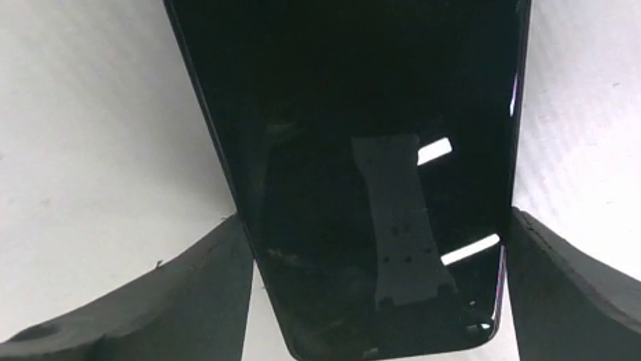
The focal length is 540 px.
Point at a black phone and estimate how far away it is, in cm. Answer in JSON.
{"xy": [351, 35], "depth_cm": 10.9}
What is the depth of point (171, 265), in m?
0.11
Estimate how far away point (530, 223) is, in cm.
13.2
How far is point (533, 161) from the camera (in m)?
0.14
